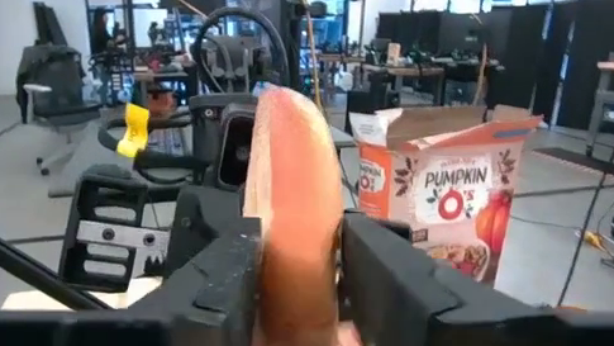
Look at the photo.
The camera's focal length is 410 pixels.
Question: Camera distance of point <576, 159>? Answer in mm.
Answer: 4316 mm

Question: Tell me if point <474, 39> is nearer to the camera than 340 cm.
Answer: nope

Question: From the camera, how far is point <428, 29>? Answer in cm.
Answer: 483.8 cm

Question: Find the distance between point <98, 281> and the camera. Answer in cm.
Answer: 20.7 cm

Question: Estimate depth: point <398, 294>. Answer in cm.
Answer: 7.3 cm

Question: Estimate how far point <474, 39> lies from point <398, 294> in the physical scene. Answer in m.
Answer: 5.047 m

